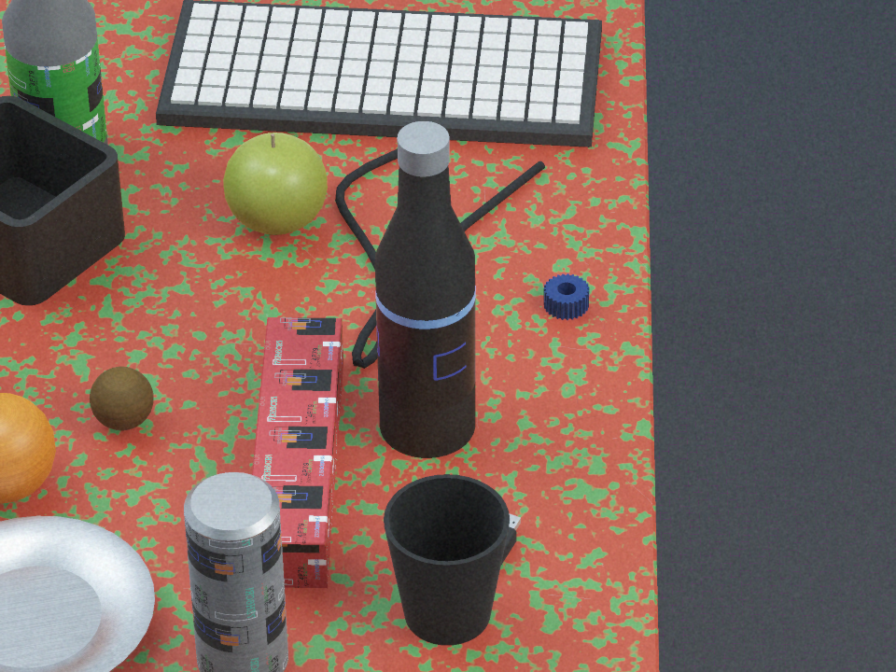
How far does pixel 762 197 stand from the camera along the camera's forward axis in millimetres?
3348

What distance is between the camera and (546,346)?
6.881 ft

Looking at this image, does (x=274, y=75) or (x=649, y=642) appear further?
(x=274, y=75)

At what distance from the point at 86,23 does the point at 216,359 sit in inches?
9.76

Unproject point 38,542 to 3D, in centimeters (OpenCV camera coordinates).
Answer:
(-24.5, 12.4, 195.8)

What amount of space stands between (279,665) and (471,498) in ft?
0.48

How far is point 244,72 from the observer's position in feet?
7.48

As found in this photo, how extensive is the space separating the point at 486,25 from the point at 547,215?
19.1cm

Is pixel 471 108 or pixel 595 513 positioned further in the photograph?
pixel 471 108

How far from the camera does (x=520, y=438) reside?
6.680 feet

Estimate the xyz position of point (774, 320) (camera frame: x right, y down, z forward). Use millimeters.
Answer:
(320, -15, 3211)

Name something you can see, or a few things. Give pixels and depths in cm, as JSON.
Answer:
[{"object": "box", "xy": [301, 438], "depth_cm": 198.2}, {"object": "bin", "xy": [52, 202], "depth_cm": 210.1}]

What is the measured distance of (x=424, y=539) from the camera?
1.92m

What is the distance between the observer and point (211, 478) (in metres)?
1.82

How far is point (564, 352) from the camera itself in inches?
82.42

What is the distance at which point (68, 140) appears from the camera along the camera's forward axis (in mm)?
2157

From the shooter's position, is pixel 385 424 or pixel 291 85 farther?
pixel 291 85

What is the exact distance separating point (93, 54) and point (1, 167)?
10.4 centimetres
